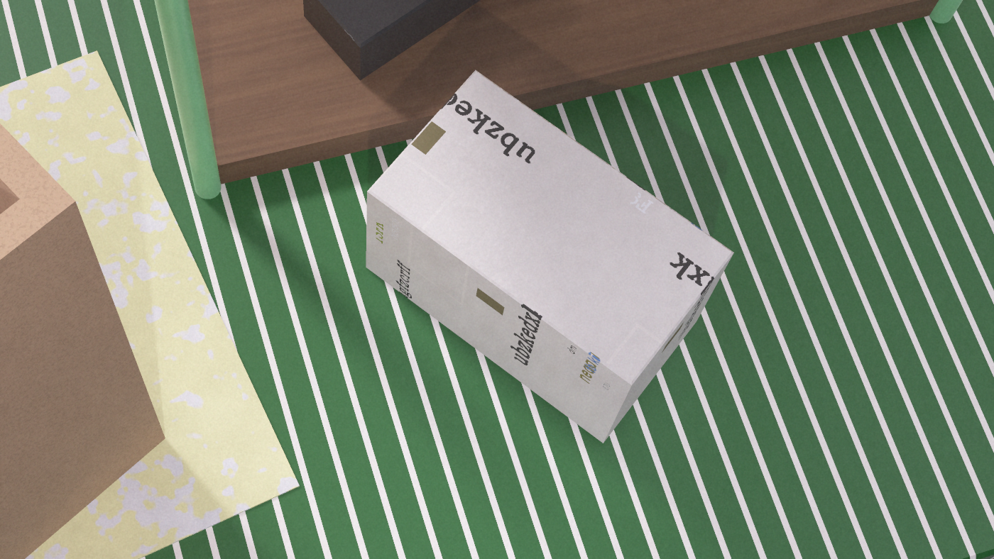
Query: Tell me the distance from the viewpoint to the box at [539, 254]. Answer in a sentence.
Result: The distance between the lens and the box at [539, 254] is 23.5 inches.
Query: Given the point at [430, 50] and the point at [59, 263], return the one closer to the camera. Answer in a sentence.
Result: Looking at the point at [430, 50] and the point at [59, 263], what sits nearer the lens is the point at [59, 263].
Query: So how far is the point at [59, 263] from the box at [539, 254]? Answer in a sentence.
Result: The 3D distance between the point at [59, 263] and the box at [539, 254] comes to 7.8 inches.
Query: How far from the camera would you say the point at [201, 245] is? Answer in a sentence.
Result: Relative to the camera, the point at [201, 245] sits at a depth of 26.3 inches.
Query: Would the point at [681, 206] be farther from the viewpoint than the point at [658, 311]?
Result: Yes
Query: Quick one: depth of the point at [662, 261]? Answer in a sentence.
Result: The camera sees the point at [662, 261] at a depth of 23.6 inches.
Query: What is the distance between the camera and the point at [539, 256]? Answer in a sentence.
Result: The camera is separated from the point at [539, 256] by 23.5 inches.
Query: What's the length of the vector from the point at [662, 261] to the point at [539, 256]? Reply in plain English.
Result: Straight-line distance, the point at [662, 261] to the point at [539, 256]: 1.8 inches.
